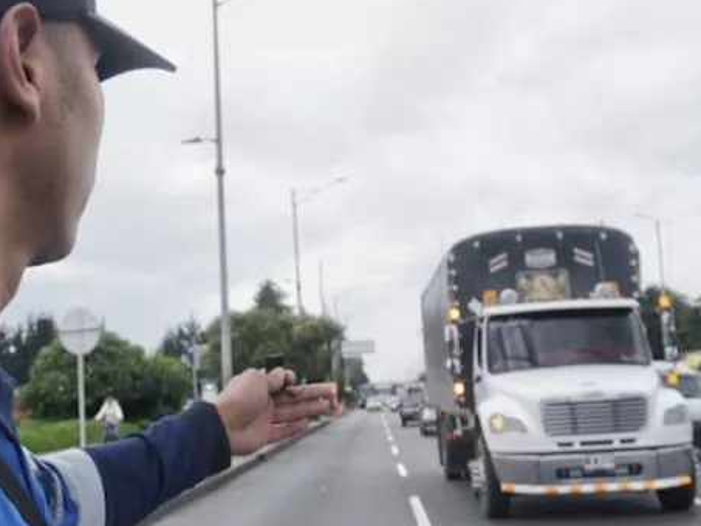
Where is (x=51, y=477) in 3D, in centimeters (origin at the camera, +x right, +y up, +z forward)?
(-55, -40, 195)

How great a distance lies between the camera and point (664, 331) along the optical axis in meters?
14.6

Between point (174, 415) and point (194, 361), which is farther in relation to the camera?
point (194, 361)

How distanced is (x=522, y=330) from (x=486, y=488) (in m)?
1.96

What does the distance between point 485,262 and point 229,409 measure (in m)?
13.4

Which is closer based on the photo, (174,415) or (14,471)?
(14,471)

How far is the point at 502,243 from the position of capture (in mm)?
15580

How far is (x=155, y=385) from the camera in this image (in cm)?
4432

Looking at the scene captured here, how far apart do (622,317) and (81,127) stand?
12463 millimetres

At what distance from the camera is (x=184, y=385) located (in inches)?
1759

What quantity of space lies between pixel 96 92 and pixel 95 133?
0.18 ft

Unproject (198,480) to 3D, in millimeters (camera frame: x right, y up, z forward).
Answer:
(-348, -499, 2443)

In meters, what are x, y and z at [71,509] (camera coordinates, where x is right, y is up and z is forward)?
(-0.52, -0.46, 1.95)

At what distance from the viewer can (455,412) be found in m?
16.2

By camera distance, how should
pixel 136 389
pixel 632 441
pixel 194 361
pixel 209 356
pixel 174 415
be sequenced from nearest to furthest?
1. pixel 174 415
2. pixel 632 441
3. pixel 194 361
4. pixel 209 356
5. pixel 136 389

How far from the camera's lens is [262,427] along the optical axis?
2.54 metres

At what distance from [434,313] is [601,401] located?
22.7 feet

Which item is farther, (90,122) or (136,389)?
(136,389)

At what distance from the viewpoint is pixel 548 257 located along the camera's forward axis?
15.3 m

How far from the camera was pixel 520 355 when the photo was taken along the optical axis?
13227 mm

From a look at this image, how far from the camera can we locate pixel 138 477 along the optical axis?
2231mm

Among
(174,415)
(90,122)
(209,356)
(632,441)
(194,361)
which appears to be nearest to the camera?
(90,122)

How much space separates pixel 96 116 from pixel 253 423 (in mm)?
1212
